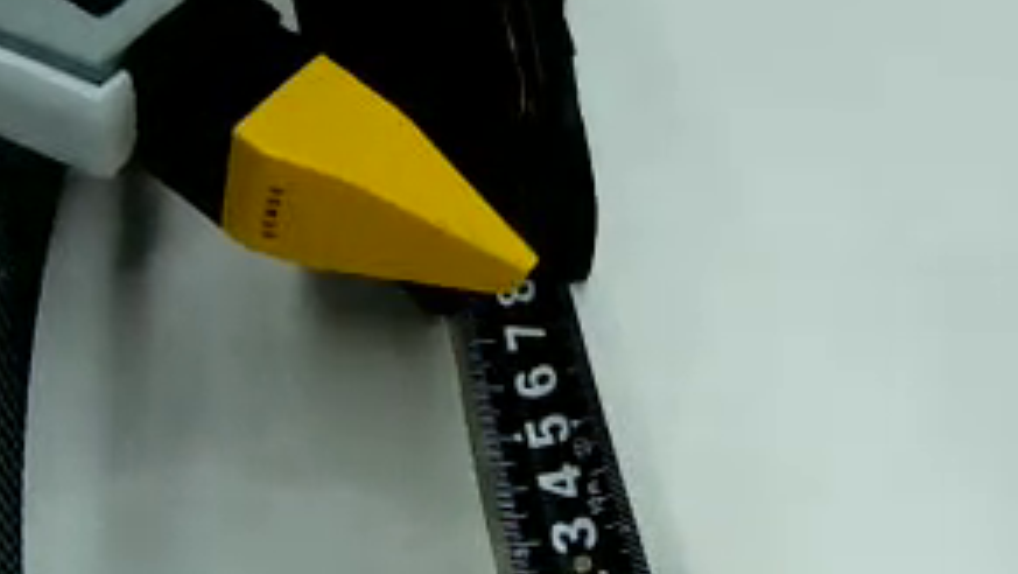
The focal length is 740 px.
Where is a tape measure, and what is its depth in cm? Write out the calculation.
Position in the image: (575, 565)
Endpoints: (493, 520), (621, 482)
Size in the image = sqrt((621 - 493)^2 + (520 - 482)^2) = 134 px
Physical size: about 2.2 cm
Distance = focal length * physical size / size in the image = 740 * 2.2 / 134 = 12.1 cm
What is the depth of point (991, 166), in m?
0.170
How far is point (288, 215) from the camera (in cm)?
10.0
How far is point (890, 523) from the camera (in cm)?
13.3
